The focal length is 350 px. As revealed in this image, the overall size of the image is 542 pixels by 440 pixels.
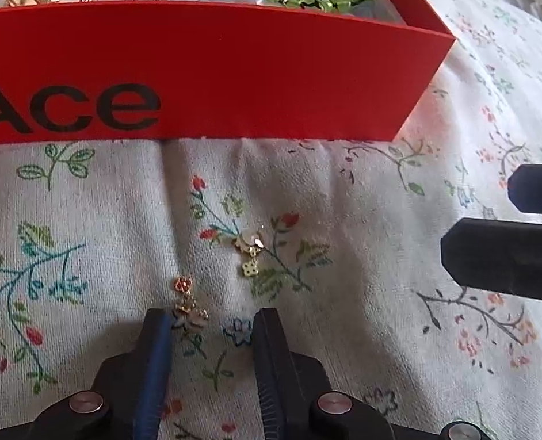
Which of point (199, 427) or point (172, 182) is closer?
point (199, 427)

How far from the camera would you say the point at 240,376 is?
113 millimetres

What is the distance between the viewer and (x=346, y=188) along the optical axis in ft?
0.493

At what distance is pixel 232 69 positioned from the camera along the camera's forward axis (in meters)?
0.126

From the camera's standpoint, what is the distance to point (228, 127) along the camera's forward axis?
15.0cm

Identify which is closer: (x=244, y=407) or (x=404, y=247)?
(x=244, y=407)

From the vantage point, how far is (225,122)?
14.7 centimetres

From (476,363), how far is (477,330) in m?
0.013

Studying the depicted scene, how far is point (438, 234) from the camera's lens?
0.495 feet

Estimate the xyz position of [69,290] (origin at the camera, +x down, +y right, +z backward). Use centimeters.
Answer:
(2.0, -5.6, -11.0)

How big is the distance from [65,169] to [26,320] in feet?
0.178

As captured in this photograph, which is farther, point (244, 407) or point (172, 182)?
point (172, 182)

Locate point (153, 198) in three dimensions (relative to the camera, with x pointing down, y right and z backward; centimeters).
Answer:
(-0.7, -3.8, -13.5)

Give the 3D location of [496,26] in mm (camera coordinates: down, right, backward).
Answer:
(-166, 204, -308)

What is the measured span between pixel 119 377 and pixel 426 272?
0.104 meters

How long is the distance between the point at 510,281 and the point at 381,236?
53 mm

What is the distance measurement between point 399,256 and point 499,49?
9.75 inches

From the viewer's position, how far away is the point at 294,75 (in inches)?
5.26

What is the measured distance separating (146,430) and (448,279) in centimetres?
11.2

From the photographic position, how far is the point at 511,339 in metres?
0.133

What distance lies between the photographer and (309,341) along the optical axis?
0.398 ft
